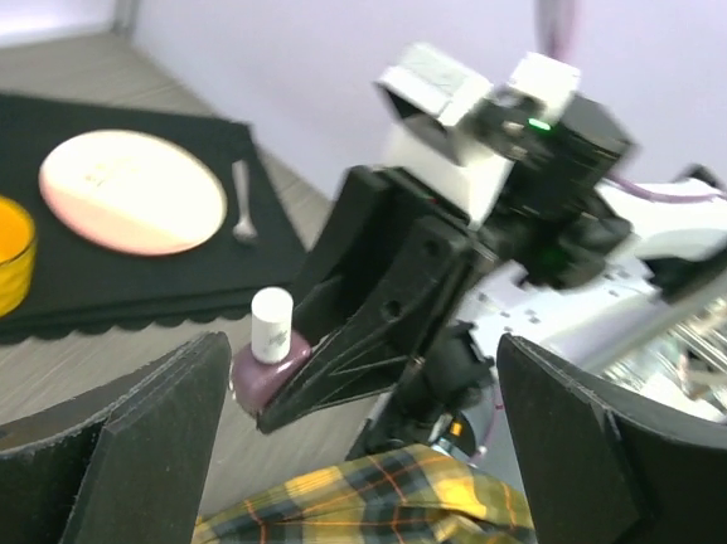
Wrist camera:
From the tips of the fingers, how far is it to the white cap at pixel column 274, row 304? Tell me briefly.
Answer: roughly 5.5 cm
